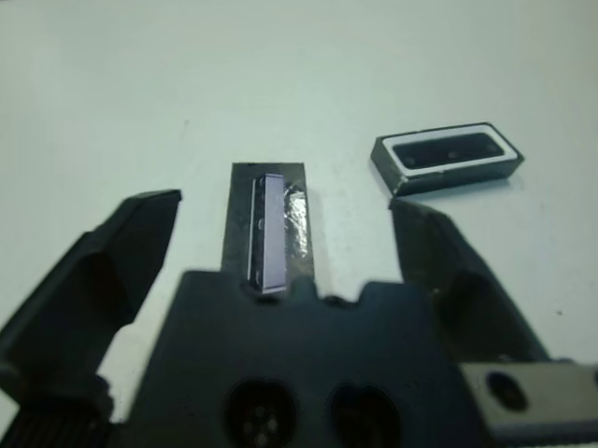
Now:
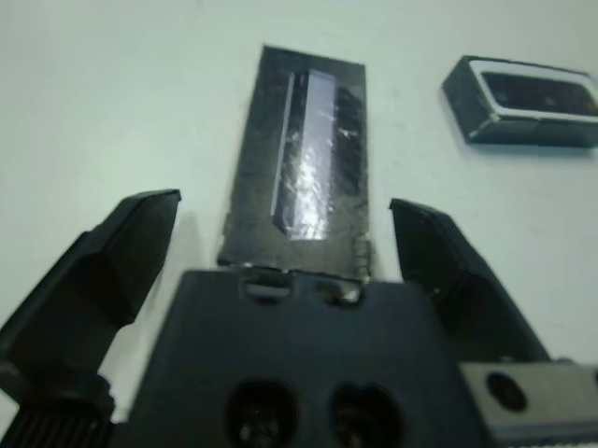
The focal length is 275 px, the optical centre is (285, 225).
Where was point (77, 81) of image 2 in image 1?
[109, 204]
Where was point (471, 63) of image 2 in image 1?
[384, 142]
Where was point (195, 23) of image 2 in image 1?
[187, 146]
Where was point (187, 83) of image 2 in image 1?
[186, 191]
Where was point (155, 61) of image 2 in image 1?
[162, 179]
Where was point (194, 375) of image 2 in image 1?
on the gripper
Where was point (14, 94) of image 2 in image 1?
[65, 221]
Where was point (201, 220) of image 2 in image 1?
hidden
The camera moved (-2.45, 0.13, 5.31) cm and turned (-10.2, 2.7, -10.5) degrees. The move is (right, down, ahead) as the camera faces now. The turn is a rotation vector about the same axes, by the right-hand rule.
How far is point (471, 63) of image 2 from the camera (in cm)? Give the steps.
Match in image 1: (384, 142)
Lens distortion: small
Corrected for the turn = (384, 142) rotated by (10.2, -2.7, 10.5) degrees = (394, 107)
Disparity in x = 394 - 471 = -77 px
Pixels from centre = 394 - 285 = 109 px
Depth = (focal length · move right - pixels from centre · move ahead) / disparity = (275 · (-2.45) - 109 · 5.31) / (-77) = (-673.75 - 578.79) / (-77) = -1252.54 / (-77) = 16.3 cm
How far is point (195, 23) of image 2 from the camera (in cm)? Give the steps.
Match in image 1: (187, 146)
Lens distortion: small
Corrected for the turn = (187, 146) rotated by (10.2, -2.7, 10.5) degrees = (186, 68)
Disparity in y = 68 - 23 = 45 px
Pixels from centre = 68 - 225 = -157 px
Depth = (focal length · move down - pixels from centre · move ahead) / disparity = (275 · 0.13 - (-157) · 5.31) / 45 = (35.75 - (-833.67)) / 45 = 869.42 / 45 = 19.3 cm
